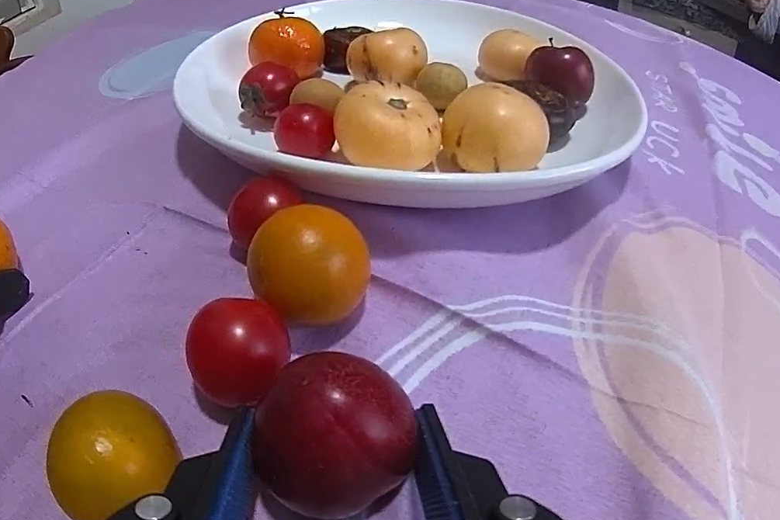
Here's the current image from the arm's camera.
Judging by the image, how wide do you think the dark red plum located at column 334, row 435 is (millimetres)? A rough figure will do. 37 millimeters
Which of these is closer to the viewer: the white oval dish located at column 419, row 194 or the red tomato located at column 238, row 351? the red tomato
Which is closer to the camera if you compare the orange fruit located at column 308, row 264 and the dark red plum located at column 334, row 435? the dark red plum
Find the depth of the yellow-orange citrus located at column 112, row 458. Use millimetres. A rough figure will do. 99 millimeters
